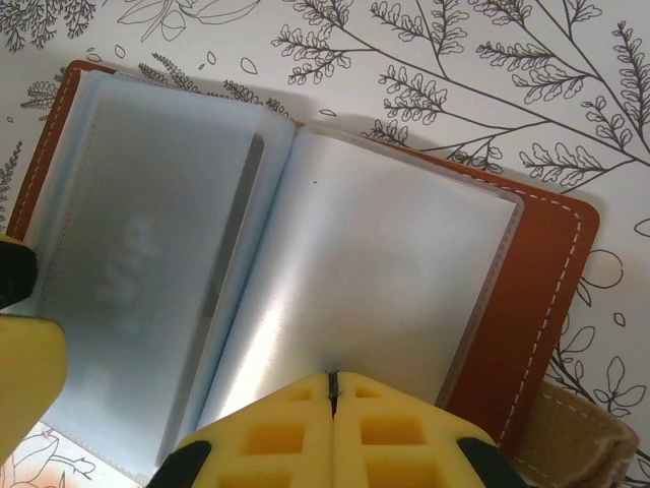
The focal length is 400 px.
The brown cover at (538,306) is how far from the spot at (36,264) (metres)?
0.136 m
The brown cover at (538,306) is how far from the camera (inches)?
3.5 in
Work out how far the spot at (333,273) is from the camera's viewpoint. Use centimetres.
9.3 cm
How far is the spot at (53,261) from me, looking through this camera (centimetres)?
11.3 cm
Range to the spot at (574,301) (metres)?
0.091 m
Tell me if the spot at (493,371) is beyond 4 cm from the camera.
yes
